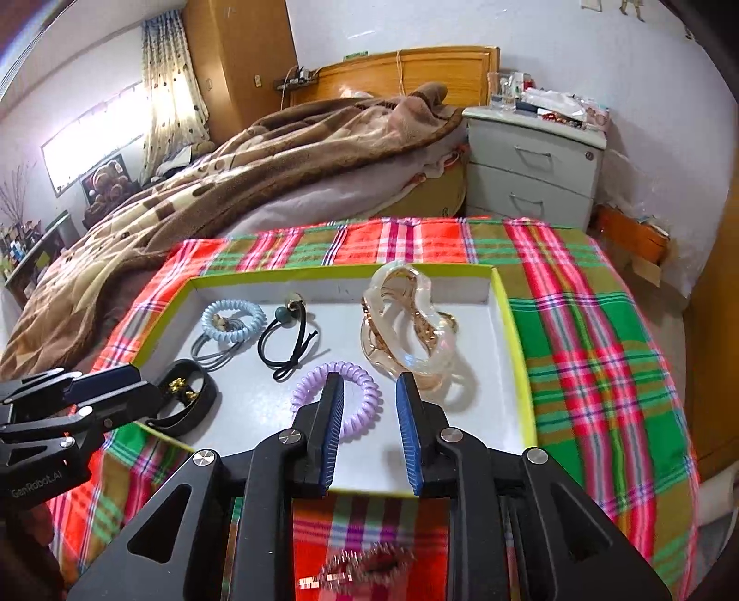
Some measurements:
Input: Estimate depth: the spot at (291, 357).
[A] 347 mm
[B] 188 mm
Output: B
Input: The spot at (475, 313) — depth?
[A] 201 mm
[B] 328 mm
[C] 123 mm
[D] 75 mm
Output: A
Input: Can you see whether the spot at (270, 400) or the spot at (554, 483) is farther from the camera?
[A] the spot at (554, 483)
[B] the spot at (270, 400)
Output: B
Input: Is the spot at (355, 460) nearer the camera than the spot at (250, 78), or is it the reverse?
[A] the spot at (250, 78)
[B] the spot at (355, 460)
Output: B
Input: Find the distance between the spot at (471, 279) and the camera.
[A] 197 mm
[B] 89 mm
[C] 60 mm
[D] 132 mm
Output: A
